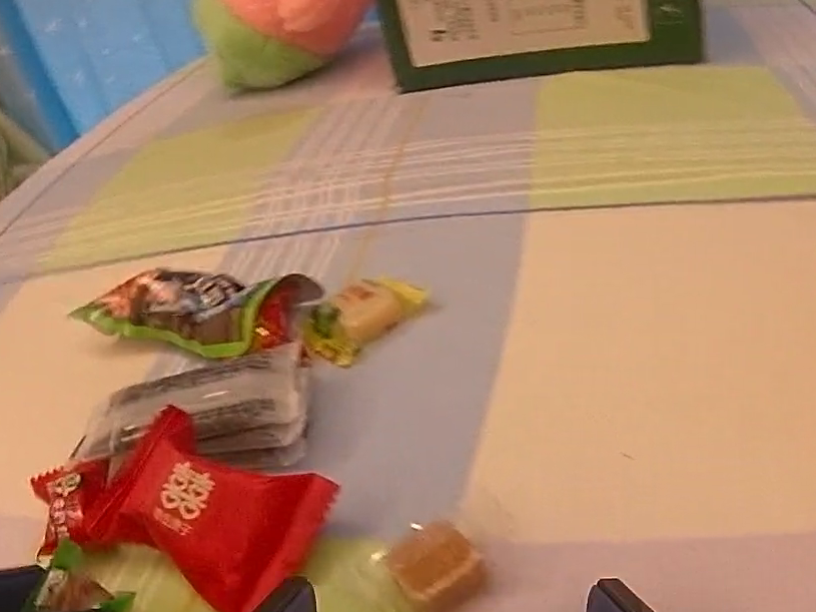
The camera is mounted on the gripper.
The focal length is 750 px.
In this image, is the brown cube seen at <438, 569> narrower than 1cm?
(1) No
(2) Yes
1
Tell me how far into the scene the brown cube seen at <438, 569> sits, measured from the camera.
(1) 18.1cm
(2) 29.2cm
1
